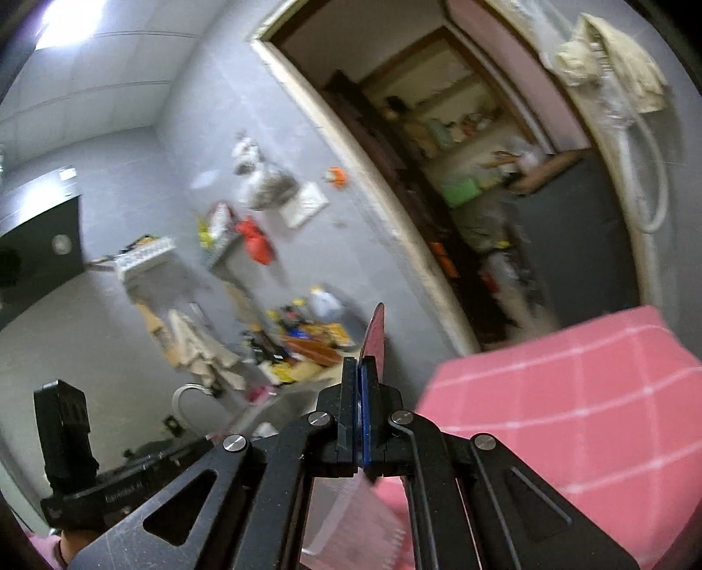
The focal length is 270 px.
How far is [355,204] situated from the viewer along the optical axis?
2.561 ft

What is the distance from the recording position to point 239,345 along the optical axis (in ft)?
3.51

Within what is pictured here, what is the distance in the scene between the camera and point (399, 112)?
163.8cm

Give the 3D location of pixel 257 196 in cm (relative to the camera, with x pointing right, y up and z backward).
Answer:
(-30.8, 32.3, -80.1)

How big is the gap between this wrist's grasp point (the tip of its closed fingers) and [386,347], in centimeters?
85.7

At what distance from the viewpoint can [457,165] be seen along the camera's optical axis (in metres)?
1.69

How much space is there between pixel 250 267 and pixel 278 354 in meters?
0.40

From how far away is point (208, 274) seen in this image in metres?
1.07

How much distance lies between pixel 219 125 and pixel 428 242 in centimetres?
94.6

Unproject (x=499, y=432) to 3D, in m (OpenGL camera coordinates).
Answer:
(0.209, -0.194, -0.304)

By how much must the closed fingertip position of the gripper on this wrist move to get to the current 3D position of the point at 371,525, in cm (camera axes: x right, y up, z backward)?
(1.9, -20.9, -8.0)

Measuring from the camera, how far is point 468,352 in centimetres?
84.7

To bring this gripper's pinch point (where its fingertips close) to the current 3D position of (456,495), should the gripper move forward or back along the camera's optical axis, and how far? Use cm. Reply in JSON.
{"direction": "back", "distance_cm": 8.3}

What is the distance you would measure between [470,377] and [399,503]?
0.25m

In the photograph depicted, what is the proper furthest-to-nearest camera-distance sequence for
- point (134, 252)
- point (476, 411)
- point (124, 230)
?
point (124, 230) > point (134, 252) > point (476, 411)

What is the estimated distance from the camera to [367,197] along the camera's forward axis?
0.76 metres

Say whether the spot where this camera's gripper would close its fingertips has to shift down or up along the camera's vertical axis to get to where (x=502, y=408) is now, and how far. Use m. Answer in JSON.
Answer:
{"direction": "down", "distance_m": 0.133}

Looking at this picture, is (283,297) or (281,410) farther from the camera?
(283,297)

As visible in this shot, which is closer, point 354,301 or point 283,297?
point 354,301

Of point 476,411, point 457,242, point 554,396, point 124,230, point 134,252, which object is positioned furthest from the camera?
point 457,242

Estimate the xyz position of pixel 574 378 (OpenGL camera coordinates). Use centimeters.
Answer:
(31.4, -11.6, -27.1)

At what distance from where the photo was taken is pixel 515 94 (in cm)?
112.0

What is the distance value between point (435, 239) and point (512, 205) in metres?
0.58

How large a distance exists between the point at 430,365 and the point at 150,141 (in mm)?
1750

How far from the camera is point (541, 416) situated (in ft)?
0.90

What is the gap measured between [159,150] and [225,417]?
136.9 centimetres
